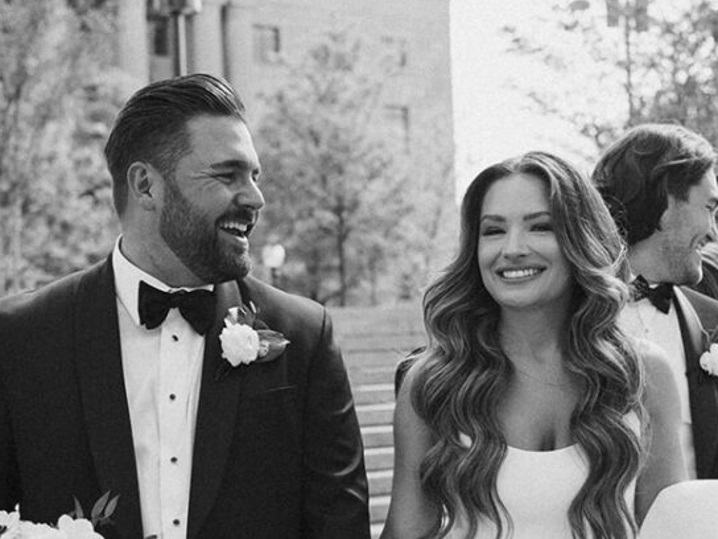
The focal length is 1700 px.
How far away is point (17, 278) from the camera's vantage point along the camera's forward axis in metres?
38.9

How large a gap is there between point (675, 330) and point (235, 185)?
1626 mm

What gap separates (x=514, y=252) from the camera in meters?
4.23

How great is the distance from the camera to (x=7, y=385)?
378 cm

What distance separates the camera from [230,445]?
3756 millimetres

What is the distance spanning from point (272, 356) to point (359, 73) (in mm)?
43594

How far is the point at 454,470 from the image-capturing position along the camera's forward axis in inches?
163

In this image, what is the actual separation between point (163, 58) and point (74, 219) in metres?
23.2

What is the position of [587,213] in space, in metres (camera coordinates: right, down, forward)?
(0.57, -0.14, 4.29)

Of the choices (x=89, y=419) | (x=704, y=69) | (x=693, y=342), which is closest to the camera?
(x=89, y=419)

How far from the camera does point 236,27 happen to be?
63950 millimetres

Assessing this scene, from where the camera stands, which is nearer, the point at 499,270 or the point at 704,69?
the point at 499,270

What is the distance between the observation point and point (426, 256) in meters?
48.2

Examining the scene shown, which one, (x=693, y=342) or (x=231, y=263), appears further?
(x=693, y=342)

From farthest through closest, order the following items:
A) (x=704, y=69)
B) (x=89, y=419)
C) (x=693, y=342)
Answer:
(x=704, y=69)
(x=693, y=342)
(x=89, y=419)

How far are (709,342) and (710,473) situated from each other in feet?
1.23

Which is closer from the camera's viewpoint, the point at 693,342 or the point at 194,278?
the point at 194,278

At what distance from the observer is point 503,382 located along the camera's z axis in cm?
430

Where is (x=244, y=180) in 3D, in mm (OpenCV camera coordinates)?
(-254, -196, 3789)

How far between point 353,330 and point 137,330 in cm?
2823

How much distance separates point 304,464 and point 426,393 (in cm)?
52

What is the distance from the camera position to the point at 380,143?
46.7 meters

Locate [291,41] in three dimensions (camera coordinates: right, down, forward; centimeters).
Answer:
(-263, -870, 6628)
